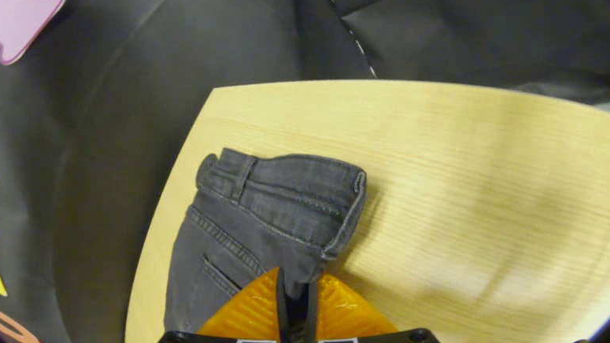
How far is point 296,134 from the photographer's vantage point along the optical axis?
0.223 m

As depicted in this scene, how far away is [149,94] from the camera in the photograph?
0.349 meters

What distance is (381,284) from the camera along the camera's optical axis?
0.427 ft

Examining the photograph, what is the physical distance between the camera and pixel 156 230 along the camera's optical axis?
1.166 feet

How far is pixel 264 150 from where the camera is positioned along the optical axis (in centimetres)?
24.3

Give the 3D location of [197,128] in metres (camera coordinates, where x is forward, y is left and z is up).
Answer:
(0.379, 0.176, 0.079)

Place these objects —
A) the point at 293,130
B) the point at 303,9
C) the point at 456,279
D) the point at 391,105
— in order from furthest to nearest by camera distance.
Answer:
the point at 303,9 > the point at 293,130 > the point at 391,105 > the point at 456,279

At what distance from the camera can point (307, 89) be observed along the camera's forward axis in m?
0.237

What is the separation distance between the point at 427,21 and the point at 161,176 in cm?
75.0

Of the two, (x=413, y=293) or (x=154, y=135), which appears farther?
(x=154, y=135)

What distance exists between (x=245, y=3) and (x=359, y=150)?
432 mm

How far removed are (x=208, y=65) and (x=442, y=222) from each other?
0.453m

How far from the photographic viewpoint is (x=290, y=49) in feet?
1.528

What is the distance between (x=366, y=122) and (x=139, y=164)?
14.97 inches

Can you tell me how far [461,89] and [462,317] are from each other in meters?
0.153

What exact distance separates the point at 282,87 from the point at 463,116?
0.196 metres

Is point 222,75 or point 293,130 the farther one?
point 222,75

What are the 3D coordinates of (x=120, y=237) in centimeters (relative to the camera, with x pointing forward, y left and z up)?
(36.0, 33.7, -14.2)

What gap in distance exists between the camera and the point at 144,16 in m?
0.284

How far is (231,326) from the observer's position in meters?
0.080

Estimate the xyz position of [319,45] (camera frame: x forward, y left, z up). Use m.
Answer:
(0.532, -0.037, 0.341)

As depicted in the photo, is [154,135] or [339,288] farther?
[154,135]

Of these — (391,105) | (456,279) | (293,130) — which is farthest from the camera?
(293,130)
